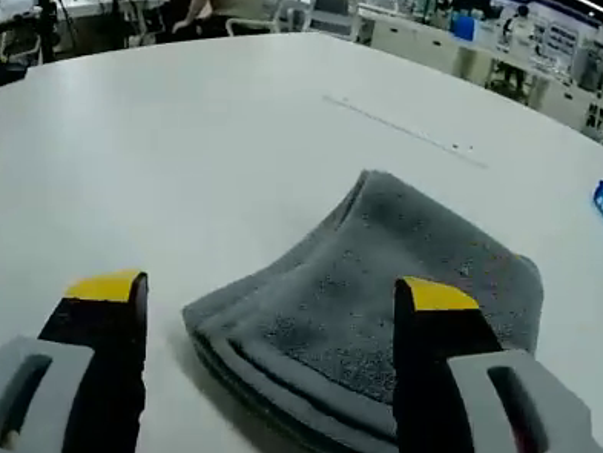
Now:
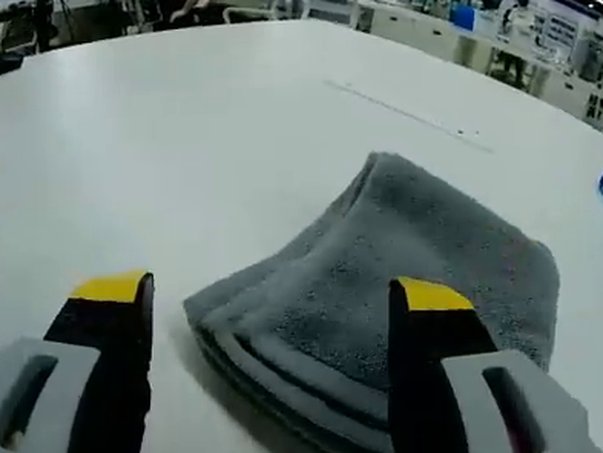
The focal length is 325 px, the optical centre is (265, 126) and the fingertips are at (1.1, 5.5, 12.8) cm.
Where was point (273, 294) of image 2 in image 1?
[265, 304]
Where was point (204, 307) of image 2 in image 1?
[201, 315]
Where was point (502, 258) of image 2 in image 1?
[484, 273]
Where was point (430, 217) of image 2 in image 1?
[416, 233]
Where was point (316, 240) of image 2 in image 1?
[308, 253]
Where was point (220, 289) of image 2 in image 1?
[218, 298]
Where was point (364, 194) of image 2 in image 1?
[354, 210]
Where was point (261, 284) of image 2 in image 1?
[254, 294]
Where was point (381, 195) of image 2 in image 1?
[370, 212]
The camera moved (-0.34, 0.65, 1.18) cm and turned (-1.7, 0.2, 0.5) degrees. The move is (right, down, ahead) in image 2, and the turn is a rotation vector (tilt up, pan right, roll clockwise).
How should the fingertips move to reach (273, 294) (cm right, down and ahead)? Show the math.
Same point in image 1: (265, 304)
Lens distortion: too large to triangulate
Depth by eye ≈ 13.8 cm
Right of the camera ≈ 0.4 cm
Down from the camera ≈ 7.9 cm
From the fingertips = (right, down, depth) − fingertips = (0.4, 7.9, 13.8) − (1.1, 5.5, 12.8) = (-0.7, 2.4, 1.0) cm
Between the fingers? no
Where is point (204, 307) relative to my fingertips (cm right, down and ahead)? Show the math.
Same point in image 1: (201, 315)
Lens distortion: too large to triangulate
Depth by eye ≈ 14.0 cm
Right of the camera ≈ -3.0 cm
Down from the camera ≈ 8.9 cm
From the fingertips = (right, down, depth) − fingertips = (-3.0, 8.9, 14.0) − (1.1, 5.5, 12.8) = (-4.1, 3.4, 1.2) cm
Between the fingers? no
